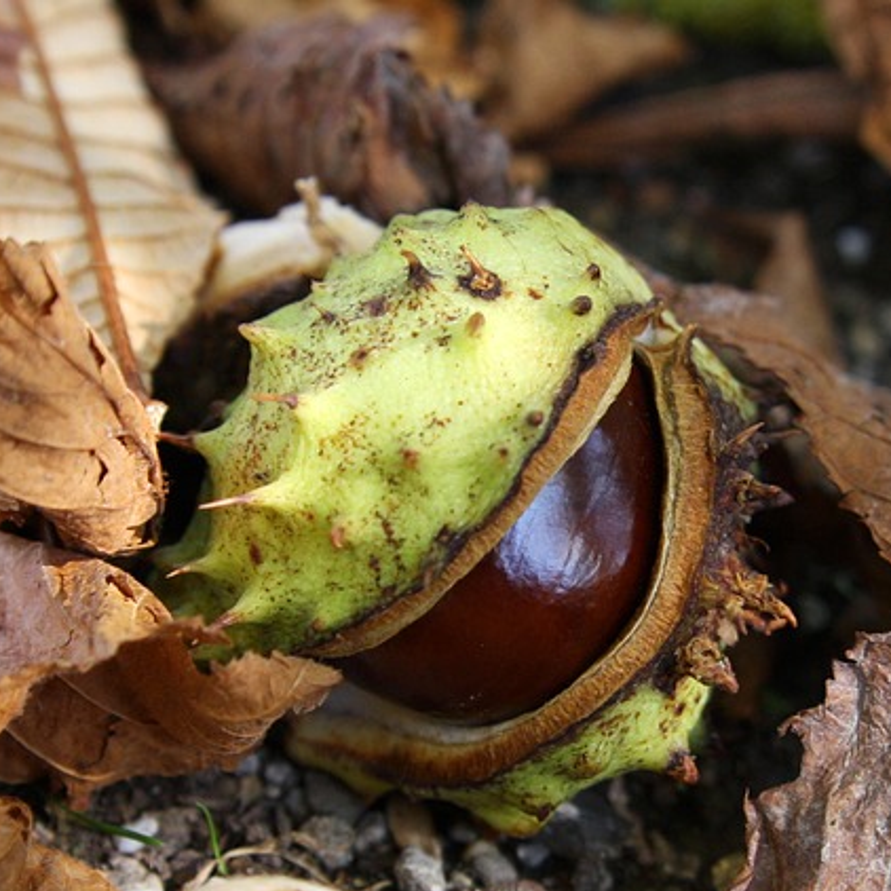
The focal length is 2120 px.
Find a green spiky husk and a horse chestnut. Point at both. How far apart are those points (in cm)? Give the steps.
Green spiky husk: at (400, 416), depth ≈ 17.6 cm
Horse chestnut: at (482, 514), depth ≈ 17.7 cm
Gap in the image plane ≈ 1.1 cm
Depth gap = 17.7 - 17.6 = 0.1 cm
Straight-line distance = sqrt(gap in the image plane^2 + depth gap^2) = sqrt(1.1^2 + 0.1^2) = 1.1 cm
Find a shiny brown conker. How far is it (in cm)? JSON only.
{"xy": [539, 585], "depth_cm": 18.3}
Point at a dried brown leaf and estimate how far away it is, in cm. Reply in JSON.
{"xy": [881, 457], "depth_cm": 20.7}
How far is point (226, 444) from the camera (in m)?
0.189
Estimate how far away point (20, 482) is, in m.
0.182
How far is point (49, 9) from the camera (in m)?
0.251
